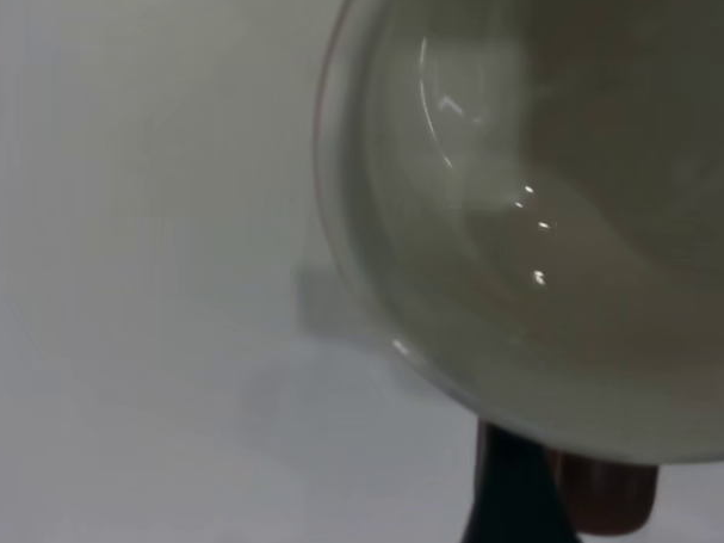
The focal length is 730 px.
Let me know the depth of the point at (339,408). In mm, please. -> Close to 221 mm.
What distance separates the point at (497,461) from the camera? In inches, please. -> The depth is 4.0 in.
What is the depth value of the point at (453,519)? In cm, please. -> It's 22.9 cm away.
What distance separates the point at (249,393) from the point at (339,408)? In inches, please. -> The distance is about 1.1 in.
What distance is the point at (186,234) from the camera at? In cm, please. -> Estimated at 20.8 cm.
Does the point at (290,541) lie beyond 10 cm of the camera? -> yep
